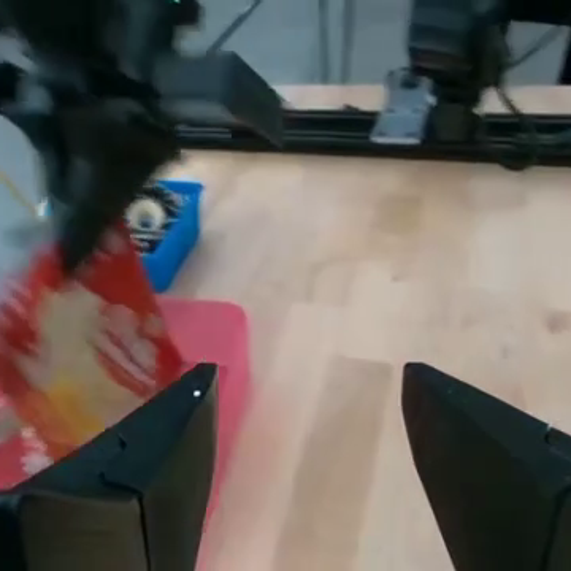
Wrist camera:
The red food packet at pixel (68, 341) lies roughly 0.194 meters from the fingertips.
